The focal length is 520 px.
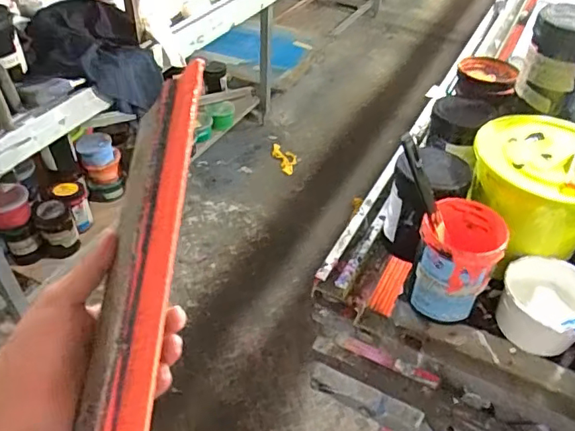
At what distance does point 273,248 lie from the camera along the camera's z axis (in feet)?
6.088

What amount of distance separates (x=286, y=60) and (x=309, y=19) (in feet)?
1.893

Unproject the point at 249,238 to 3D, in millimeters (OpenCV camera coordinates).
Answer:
(-139, 85, 1881)

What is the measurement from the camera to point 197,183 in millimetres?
1985

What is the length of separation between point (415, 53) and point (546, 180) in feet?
6.745

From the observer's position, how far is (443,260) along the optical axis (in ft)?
2.199

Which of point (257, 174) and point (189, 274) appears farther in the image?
point (257, 174)

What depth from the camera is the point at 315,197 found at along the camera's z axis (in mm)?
1975

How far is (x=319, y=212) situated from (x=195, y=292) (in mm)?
546

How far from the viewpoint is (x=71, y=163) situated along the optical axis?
1693 mm

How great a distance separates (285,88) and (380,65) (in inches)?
22.36

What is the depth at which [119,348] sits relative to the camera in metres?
0.322

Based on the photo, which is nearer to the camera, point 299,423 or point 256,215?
point 299,423

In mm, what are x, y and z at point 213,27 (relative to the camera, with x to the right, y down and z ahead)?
(-198, -502, 1383)

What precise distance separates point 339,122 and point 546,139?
5.124 ft

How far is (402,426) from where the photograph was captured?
35.68 inches

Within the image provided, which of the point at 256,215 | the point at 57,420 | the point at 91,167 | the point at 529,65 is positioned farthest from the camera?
the point at 256,215

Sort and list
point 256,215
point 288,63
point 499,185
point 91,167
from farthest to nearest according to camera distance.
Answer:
point 288,63
point 256,215
point 91,167
point 499,185

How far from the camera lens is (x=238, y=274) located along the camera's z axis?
1763 millimetres

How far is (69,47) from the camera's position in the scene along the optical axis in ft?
4.349

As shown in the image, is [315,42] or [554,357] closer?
[554,357]

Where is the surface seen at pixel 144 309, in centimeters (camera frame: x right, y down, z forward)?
(-8.7, 5.7, 31.6)

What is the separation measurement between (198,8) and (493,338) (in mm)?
1121
